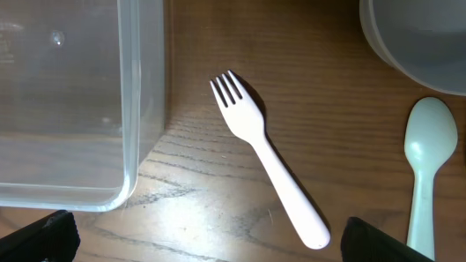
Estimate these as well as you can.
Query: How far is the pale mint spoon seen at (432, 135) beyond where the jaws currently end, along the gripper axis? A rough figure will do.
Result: 11 cm
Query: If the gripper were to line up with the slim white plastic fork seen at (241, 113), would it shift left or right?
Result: Right
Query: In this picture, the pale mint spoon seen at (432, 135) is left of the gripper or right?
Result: Right
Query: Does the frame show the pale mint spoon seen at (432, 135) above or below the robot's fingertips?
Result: Above
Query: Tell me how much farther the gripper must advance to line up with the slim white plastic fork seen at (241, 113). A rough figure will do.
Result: 13 cm
